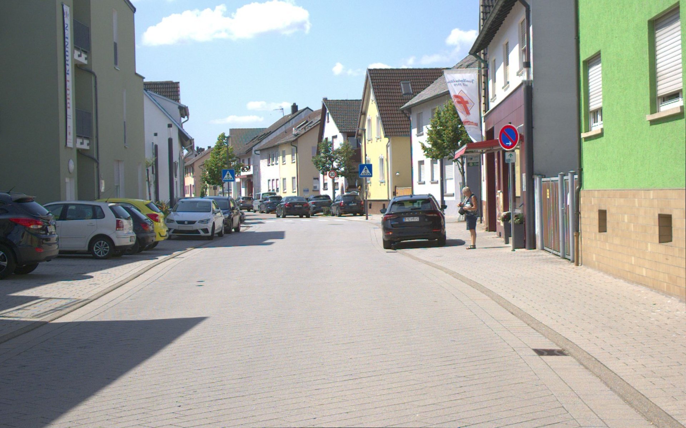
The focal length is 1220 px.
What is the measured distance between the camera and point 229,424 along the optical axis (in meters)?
8.38

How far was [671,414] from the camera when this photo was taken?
27.7 feet

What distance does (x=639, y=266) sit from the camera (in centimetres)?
1840

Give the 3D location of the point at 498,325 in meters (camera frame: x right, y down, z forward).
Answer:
(1.88, 1.37, 14.56)

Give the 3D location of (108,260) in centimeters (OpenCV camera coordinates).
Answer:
(-575, 126, 3037)

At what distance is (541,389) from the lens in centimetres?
979

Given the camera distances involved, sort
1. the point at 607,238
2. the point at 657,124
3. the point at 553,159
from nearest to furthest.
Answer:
the point at 657,124, the point at 607,238, the point at 553,159

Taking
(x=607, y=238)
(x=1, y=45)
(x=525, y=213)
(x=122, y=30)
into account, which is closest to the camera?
(x=607, y=238)

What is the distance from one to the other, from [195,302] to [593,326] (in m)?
6.73

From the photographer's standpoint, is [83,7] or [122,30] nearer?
[83,7]

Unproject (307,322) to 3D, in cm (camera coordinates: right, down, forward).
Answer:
(-40, 137, 1492)

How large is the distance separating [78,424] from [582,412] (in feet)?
11.7

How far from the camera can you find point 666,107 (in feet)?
55.4

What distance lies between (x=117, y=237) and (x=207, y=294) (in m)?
11.6

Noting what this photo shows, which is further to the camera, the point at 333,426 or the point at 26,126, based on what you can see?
the point at 26,126

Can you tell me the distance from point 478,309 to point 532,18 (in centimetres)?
1662

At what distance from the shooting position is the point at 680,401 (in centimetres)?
886

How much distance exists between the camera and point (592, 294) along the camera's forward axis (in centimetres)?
1765

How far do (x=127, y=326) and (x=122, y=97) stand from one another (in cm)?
3257

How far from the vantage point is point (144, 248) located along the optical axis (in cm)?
3334

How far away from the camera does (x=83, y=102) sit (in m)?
40.9

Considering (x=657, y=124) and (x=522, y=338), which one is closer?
(x=522, y=338)

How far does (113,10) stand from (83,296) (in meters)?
27.7
